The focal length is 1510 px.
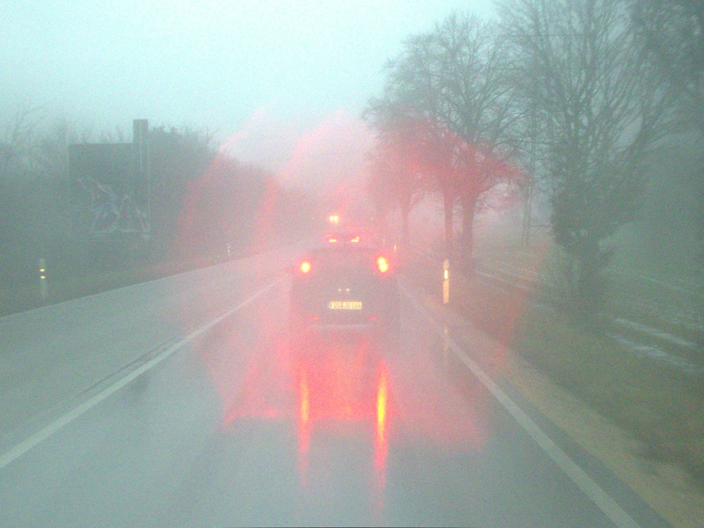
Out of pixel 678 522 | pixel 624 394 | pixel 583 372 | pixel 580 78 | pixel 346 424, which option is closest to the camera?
pixel 678 522

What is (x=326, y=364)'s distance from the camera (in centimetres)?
2142

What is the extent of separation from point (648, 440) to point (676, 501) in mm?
2749

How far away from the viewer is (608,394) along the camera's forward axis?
14.7 m

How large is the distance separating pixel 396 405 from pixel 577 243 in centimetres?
1525

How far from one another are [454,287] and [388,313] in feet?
41.4

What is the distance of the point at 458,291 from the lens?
111 ft

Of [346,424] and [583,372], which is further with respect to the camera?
[346,424]

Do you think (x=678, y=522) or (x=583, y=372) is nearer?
(x=678, y=522)

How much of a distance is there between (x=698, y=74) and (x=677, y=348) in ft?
13.7

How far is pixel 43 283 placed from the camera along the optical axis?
112 ft

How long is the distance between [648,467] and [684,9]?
35.5 ft

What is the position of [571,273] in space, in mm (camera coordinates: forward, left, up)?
(35682, -5195, -217)

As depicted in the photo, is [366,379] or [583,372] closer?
[583,372]

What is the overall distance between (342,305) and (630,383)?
6.13 metres

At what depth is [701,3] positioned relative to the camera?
19.8m

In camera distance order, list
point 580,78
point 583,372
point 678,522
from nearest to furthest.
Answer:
1. point 678,522
2. point 583,372
3. point 580,78

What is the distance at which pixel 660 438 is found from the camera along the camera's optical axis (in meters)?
11.8

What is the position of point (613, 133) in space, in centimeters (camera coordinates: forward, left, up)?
(3360, -582, 289)

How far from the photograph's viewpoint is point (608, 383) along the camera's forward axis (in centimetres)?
1571

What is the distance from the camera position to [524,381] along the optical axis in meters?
16.5

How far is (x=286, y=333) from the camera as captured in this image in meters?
21.3

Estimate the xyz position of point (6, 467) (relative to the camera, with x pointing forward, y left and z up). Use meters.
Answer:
(9.97, 2.29, -1.34)
